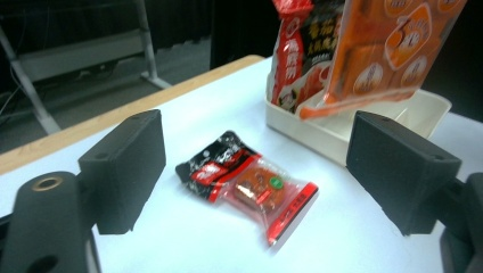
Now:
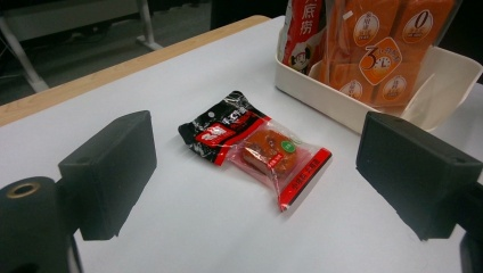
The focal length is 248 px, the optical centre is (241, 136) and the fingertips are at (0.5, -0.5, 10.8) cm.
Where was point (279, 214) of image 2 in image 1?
[268, 248]
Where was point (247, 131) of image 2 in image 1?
[239, 169]
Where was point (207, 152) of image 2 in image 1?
[202, 190]
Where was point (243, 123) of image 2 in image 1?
[235, 161]
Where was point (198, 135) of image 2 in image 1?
[194, 173]
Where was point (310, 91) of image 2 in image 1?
[298, 128]
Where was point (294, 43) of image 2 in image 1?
[280, 87]
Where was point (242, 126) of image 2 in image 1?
[234, 164]
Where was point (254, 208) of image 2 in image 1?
[244, 243]
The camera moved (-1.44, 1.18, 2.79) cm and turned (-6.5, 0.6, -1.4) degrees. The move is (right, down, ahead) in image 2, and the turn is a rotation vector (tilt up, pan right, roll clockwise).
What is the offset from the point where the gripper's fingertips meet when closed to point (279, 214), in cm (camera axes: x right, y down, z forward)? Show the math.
Same point in image 1: (268, 248)
Lens distortion: small
Corrected for the turn = (268, 248) rotated by (6.5, -0.6, 1.4) degrees = (262, 216)
Disparity in x = 262 - 279 = -17 px
Pixels from centre = 262 - 241 = 21 px
Depth = (focal length * move right - pixels from centre * move ahead) / disparity = (248 * (-1.44) - 21 * 2.79) / (-17) = (-357.12 - 58.59) / (-17) = -415.71 / (-17) = 24.5 cm
Right of the camera = (x - centre x) * depth / focal length = (279 - 241) * 24.5 / 248 = 3.8 cm
Down from the camera = (y - centre y) * depth / focal length = (214 - 136) * 24.5 / 248 = 7.7 cm
From the fingertips = (right, down, depth) - fingertips = (3.8, 7.7, 24.5) - (0.5, -0.5, 10.8) = (3.3, 8.2, 13.7) cm
Would closing now pinch that exact spot? no
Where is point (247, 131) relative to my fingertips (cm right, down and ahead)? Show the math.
Same point in image 1: (239, 169)
Lens distortion: small
Corrected for the turn = (239, 169) rotated by (6.5, -0.6, 1.4) degrees = (236, 141)
Disparity in x = 236 - 247 = -11 px
Pixels from centre = 236 - 241 = -5 px
Depth = (focal length * move right - pixels from centre * move ahead) / disparity = (248 * (-1.44) - (-5) * 2.79) / (-11) = (-357.12 - (-13.95)) / (-11) = -343.17 / (-11) = 31.2 cm
Right of the camera = (x - centre x) * depth / focal length = (247 - 241) * 31.2 / 248 = 0.8 cm
Down from the camera = (y - centre y) * depth / focal length = (131 - 136) * 31.2 / 248 = -0.6 cm
From the fingertips = (right, down, depth) - fingertips = (0.8, -0.6, 31.2) - (0.5, -0.5, 10.8) = (0.3, -0.1, 20.4) cm
Would closing now pinch that exact spot? no
